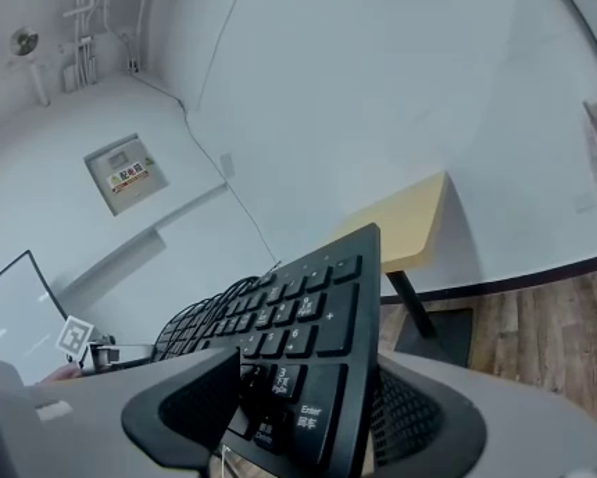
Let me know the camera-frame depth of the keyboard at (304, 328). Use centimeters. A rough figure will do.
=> around 11cm
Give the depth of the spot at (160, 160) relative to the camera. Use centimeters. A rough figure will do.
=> around 92cm
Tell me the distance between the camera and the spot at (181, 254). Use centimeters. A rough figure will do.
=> around 100cm
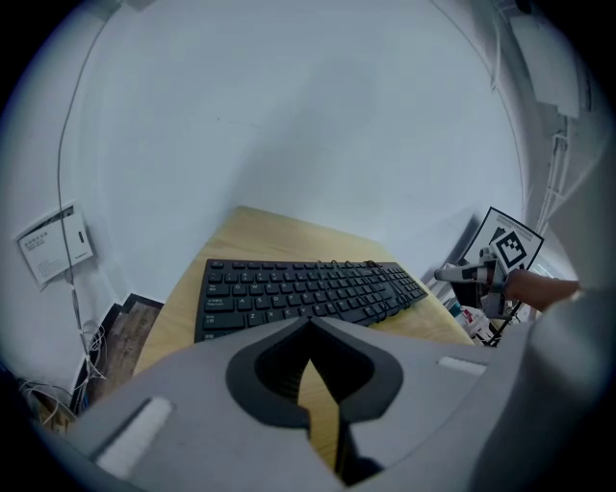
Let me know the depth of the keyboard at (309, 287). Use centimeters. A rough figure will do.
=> around 18cm
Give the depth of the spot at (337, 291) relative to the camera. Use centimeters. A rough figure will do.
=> around 19cm
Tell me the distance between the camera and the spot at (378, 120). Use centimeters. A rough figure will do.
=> around 33cm
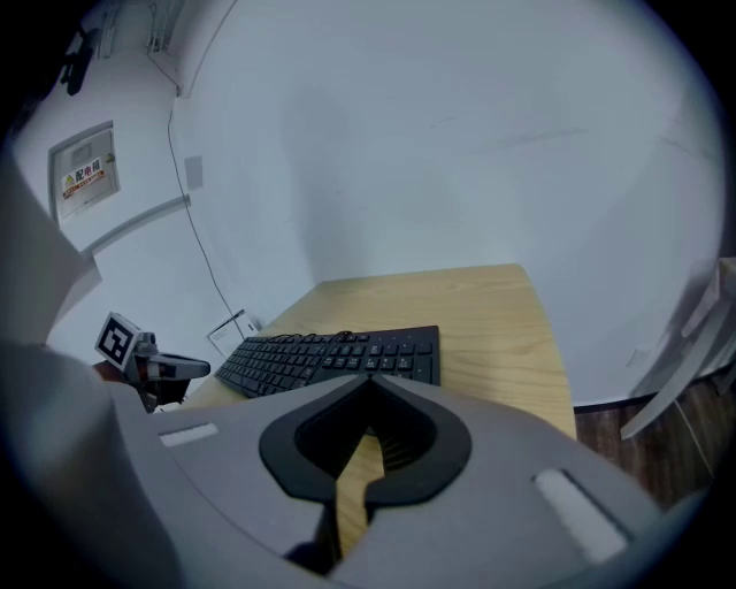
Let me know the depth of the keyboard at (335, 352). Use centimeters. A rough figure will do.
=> around 21cm
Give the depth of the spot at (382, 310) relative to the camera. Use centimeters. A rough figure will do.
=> around 30cm
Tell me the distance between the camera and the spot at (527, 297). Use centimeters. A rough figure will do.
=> around 20cm
